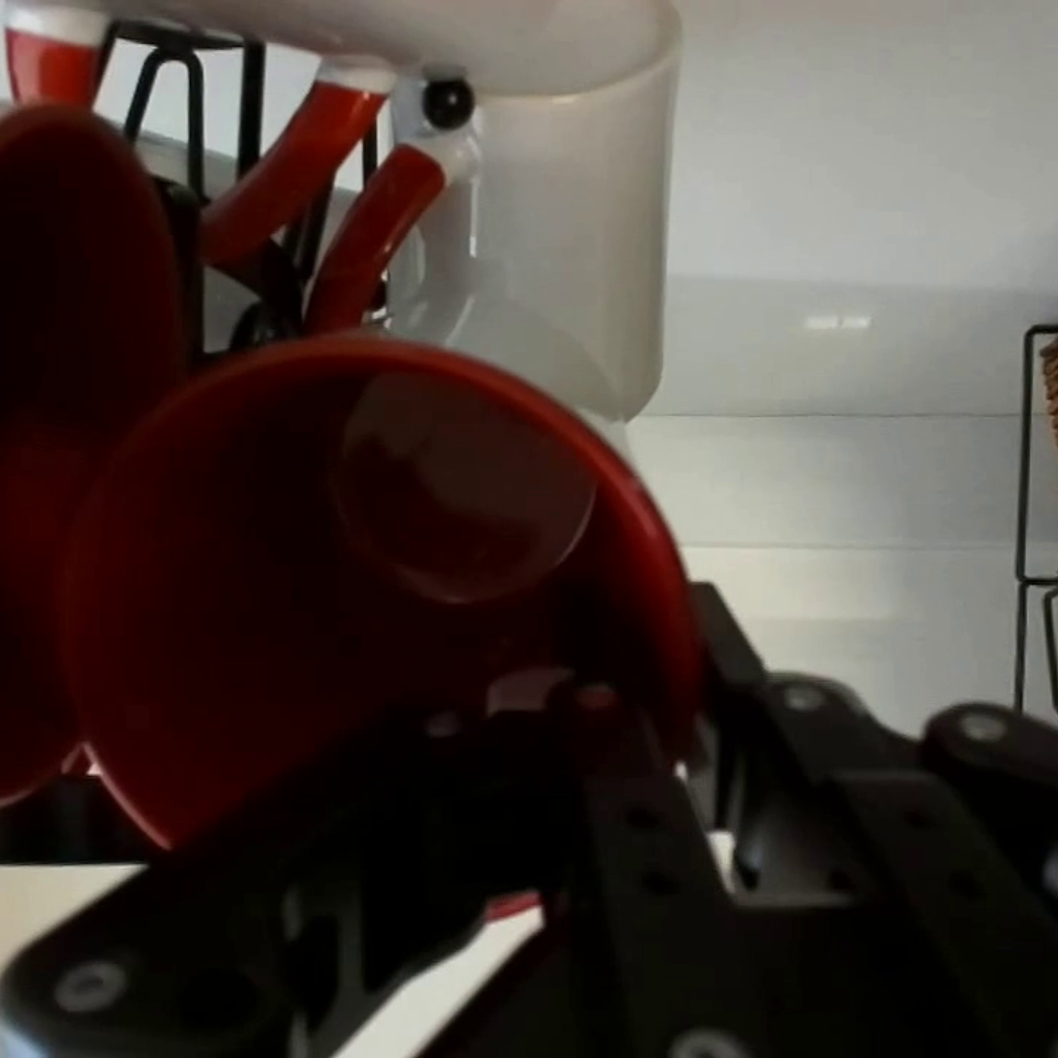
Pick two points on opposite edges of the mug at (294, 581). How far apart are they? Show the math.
Physical size: about 8.6 cm
Edges: (61, 625), (659, 513)
Size in the image = sqrt((659 - 61)^2 + (625 - 513)^2) = 608 px
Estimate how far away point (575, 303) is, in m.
0.29
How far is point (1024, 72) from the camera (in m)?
0.44
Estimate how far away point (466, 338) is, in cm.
29.0
